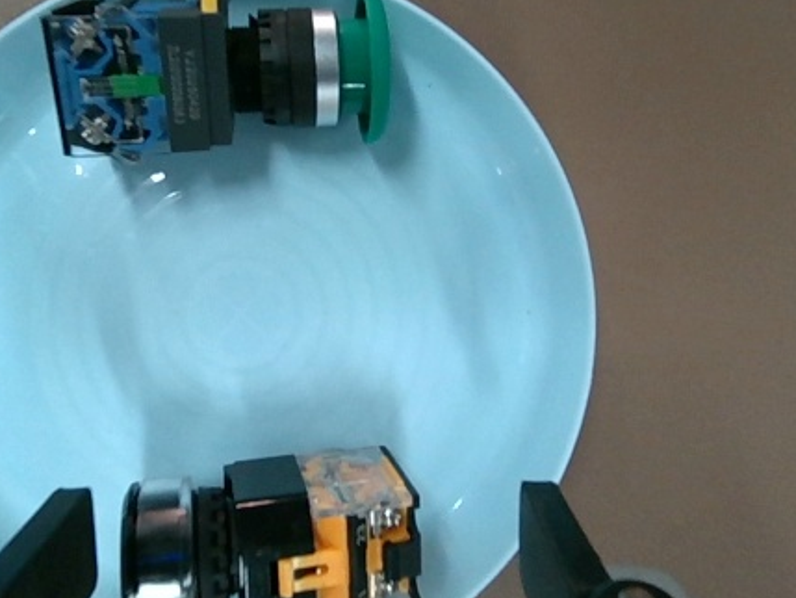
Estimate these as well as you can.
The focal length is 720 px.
Is the gripper on the left-hand side of the green switch near (212, 73)?
[a] No
[b] Yes
=> a
Toward the orange switch near (268, 539), does the green switch near (212, 73) need to move up or down in the image?
[a] down
[b] up
=> a
